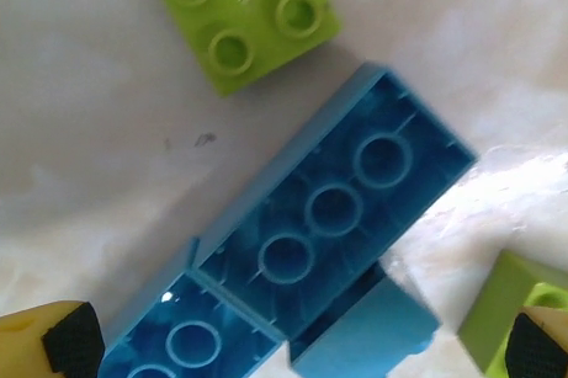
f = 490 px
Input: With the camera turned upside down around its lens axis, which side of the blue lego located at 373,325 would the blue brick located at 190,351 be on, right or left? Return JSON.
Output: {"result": "right"}
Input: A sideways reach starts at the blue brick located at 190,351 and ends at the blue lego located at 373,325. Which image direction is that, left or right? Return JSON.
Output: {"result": "right"}
